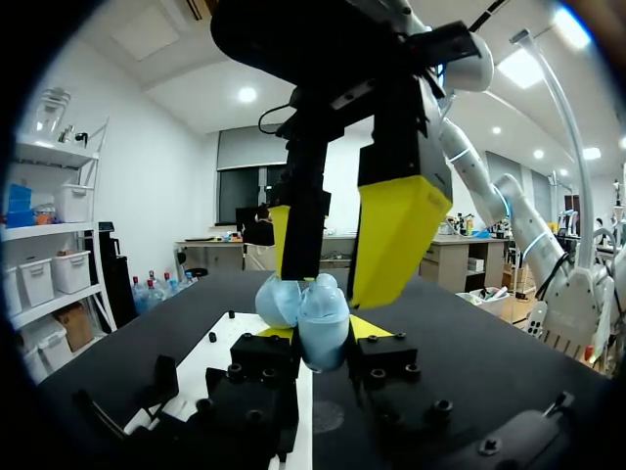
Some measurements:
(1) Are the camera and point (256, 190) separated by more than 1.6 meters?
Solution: Yes.
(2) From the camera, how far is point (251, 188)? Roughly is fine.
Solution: Roughly 3.0 meters.
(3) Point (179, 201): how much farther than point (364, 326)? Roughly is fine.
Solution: Roughly 2.2 meters.
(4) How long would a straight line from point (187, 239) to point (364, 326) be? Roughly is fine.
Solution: Roughly 2.8 meters.
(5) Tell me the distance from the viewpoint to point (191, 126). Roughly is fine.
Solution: Roughly 2.3 meters.
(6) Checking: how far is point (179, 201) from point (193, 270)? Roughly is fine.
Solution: Roughly 1.0 meters.
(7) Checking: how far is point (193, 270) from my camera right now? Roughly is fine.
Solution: Roughly 2.1 meters.
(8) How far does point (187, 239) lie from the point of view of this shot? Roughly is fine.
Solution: Roughly 2.3 meters.
